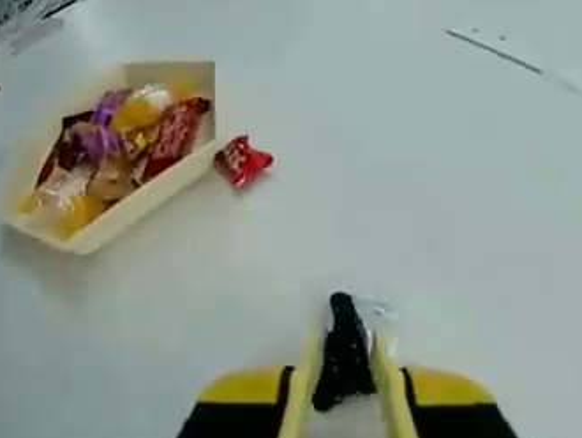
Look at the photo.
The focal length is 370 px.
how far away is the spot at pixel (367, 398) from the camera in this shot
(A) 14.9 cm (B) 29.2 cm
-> (A)
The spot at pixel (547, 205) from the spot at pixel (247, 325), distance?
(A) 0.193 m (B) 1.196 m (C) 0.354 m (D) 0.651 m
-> (A)
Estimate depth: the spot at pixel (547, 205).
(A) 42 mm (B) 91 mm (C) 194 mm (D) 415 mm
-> (C)
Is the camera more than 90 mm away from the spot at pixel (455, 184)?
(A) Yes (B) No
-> (A)
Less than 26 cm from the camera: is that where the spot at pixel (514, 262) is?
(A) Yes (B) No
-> (A)
